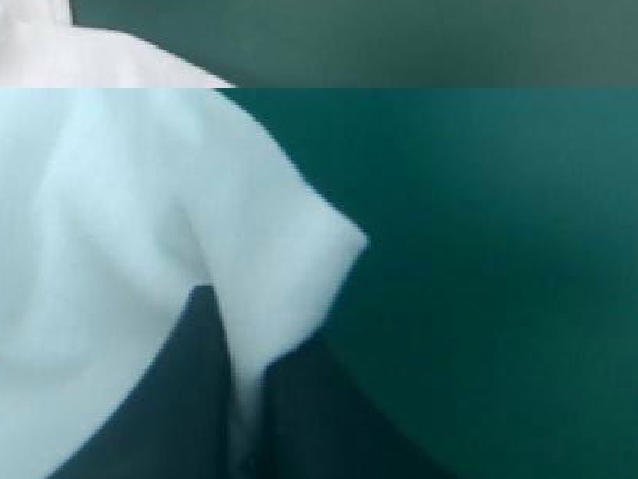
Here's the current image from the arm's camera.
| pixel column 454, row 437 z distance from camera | 163 millimeters |
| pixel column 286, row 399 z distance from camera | 95 millimeters |
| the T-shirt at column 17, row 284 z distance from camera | 150 millimeters |
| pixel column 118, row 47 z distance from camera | 149 millimeters |
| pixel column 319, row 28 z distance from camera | 146 millimeters |
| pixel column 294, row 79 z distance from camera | 149 millimeters |
